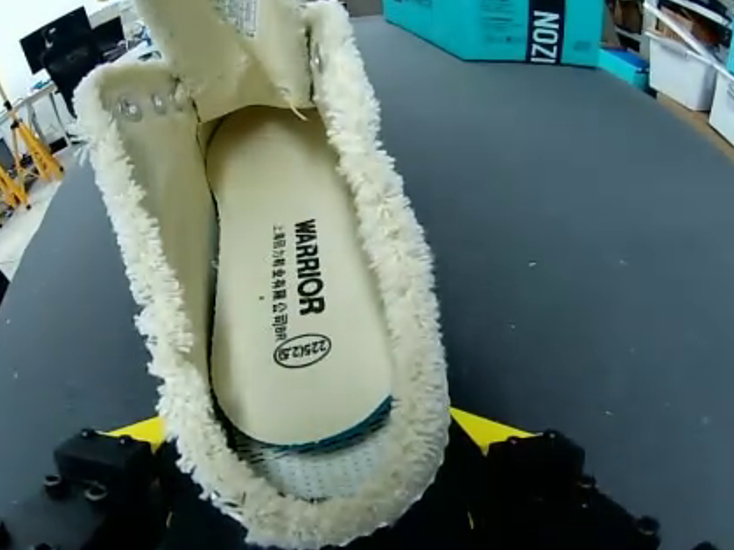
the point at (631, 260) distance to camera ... 15 cm
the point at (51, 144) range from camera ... 233 cm
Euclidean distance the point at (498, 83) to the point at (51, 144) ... 378 cm
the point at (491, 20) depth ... 33 cm
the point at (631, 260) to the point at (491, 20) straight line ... 33 cm
